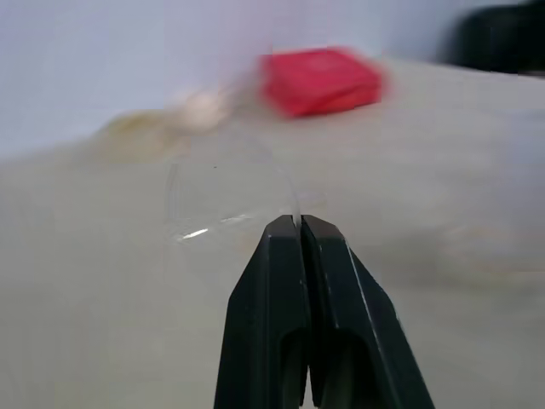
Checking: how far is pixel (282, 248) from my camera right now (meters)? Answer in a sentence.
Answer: Measured from the camera, pixel (282, 248) is 0.072 metres away.
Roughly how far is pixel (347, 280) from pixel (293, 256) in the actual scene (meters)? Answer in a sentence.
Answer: The direct distance between pixel (347, 280) and pixel (293, 256) works out to 0.012 metres.
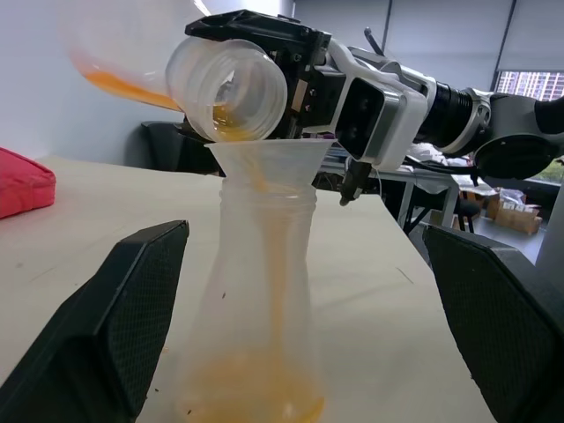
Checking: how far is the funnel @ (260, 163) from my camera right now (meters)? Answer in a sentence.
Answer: Measured from the camera, the funnel @ (260, 163) is 0.131 metres away.
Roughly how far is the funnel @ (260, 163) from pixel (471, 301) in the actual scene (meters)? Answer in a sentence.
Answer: The direct distance between the funnel @ (260, 163) and pixel (471, 301) works out to 0.083 metres.
